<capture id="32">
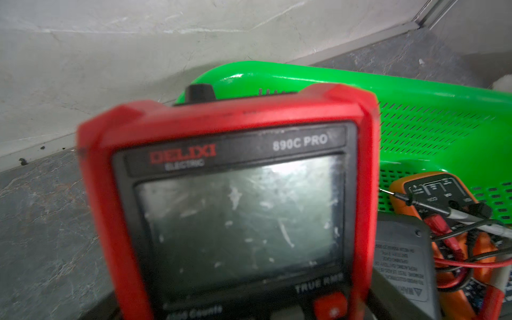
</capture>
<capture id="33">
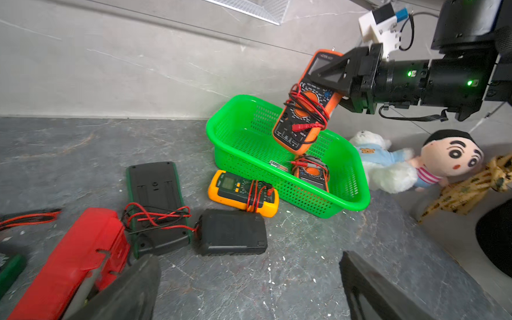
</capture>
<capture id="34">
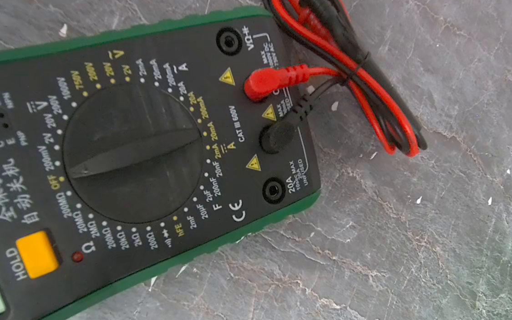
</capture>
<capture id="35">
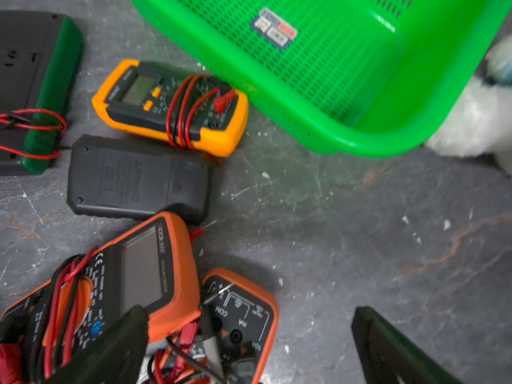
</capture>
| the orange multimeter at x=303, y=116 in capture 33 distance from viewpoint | 344 mm |
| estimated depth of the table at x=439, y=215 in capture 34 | 177 mm |
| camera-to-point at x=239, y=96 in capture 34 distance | 119 mm |
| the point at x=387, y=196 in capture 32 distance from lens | 207 mm |
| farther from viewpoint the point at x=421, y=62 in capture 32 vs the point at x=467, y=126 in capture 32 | the point at x=421, y=62 in capture 32 |
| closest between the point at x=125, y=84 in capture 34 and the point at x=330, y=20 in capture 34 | the point at x=125, y=84 in capture 34 |
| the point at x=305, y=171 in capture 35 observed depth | 241 mm |
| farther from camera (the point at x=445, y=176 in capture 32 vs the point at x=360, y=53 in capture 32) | the point at x=360, y=53 in capture 32 |
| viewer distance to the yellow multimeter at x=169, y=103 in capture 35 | 197 mm |
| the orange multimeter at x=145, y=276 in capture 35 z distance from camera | 153 mm |
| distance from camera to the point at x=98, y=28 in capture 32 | 162 mm |
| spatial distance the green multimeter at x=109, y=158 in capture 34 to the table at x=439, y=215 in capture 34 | 177 mm |
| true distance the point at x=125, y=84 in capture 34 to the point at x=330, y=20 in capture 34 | 88 mm |
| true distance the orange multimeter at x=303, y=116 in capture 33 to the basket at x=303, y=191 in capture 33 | 147 mm |
